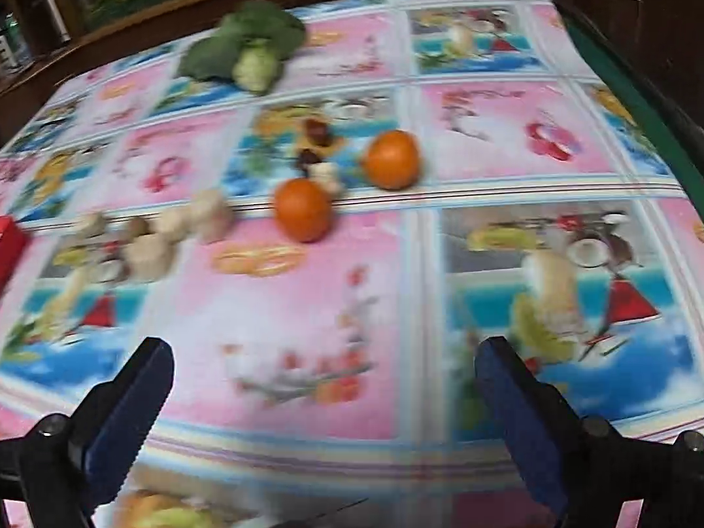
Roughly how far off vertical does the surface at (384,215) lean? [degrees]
90°
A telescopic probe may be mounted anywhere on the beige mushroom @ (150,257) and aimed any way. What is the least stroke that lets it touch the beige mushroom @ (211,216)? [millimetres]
18 millimeters
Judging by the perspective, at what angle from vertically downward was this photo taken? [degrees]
39°
